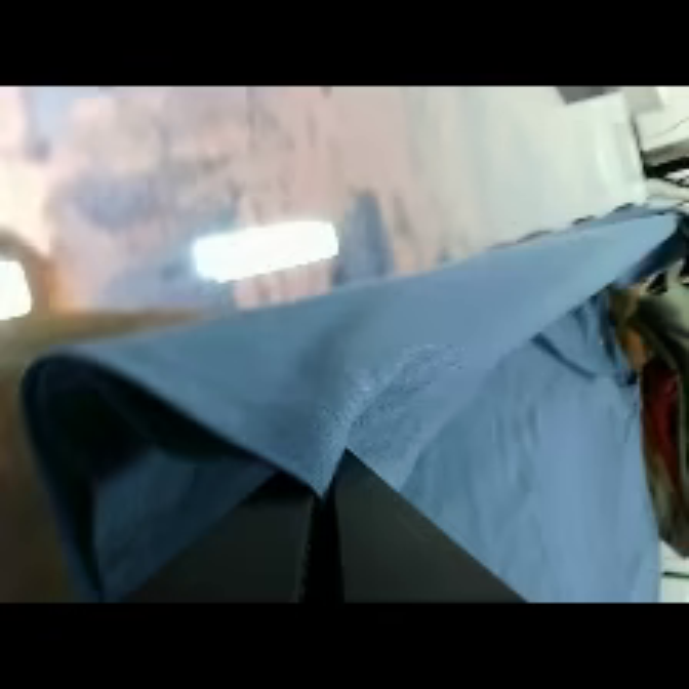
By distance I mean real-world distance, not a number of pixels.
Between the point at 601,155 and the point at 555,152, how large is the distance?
0.21m

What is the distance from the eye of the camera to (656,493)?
0.89 metres

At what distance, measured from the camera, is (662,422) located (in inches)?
33.22

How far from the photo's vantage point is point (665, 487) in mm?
878

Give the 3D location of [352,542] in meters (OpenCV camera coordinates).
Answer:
(0.005, 0.029, 0.114)

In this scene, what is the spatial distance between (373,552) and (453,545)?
0.49 inches

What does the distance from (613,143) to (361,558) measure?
1026mm

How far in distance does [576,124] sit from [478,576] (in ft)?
2.79

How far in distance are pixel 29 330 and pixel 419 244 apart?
29.3 centimetres

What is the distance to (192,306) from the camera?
10.71 inches

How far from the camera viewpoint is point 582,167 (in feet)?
2.77

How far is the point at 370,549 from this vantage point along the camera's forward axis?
11.1cm

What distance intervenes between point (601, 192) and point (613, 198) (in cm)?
5.5

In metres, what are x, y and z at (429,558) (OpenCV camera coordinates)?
(0.016, 0.029, 0.107)

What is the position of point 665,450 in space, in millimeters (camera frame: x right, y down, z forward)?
(402, 110, 860)

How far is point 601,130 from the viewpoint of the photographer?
3.135 feet

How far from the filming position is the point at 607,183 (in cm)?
93.3

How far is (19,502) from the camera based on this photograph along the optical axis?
19.9 centimetres
